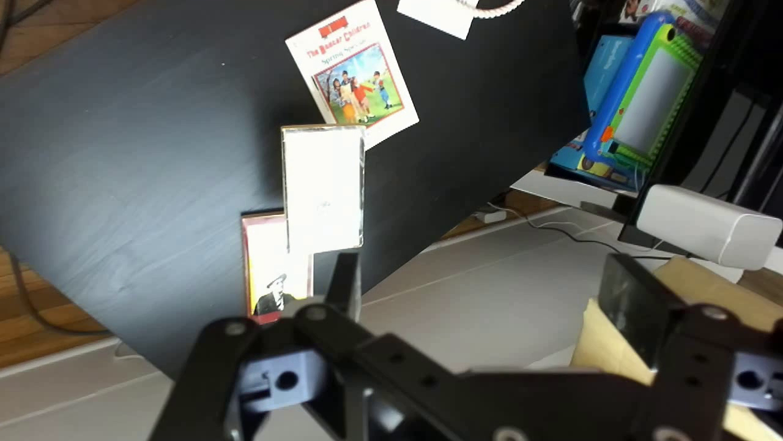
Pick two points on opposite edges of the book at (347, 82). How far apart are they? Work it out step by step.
Physical span ≈ 13.5 cm
Endpoints: (314, 99), (395, 59)
Span in pixels = √((395 − 314)² + (99 − 59)²) = 90 px
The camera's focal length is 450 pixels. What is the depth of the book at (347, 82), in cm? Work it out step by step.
Depth = focal length × physical span / span in pixels = 450 × 13.5 / 90 = 67.5 cm
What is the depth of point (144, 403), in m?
0.943
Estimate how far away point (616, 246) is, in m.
1.418
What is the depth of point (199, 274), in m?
0.671
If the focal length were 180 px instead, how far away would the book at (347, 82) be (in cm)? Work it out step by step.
Depth = focal length × physical span / span in pixels = 180 × 13.5 / 90 = 27.0 cm
